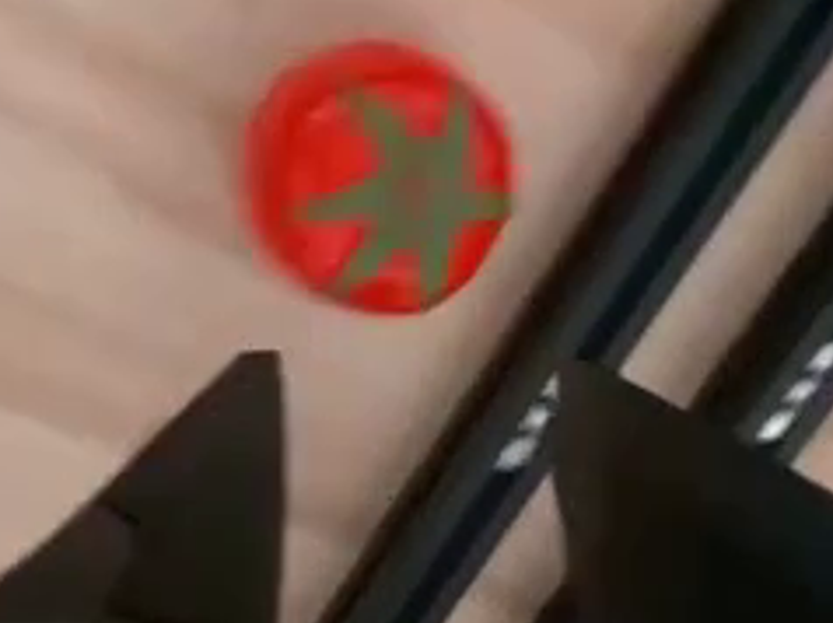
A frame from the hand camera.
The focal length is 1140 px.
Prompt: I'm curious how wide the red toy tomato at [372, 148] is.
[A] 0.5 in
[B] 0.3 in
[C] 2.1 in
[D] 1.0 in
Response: [C]

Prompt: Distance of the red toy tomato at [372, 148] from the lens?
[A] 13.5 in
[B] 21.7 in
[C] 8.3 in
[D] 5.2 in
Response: [C]

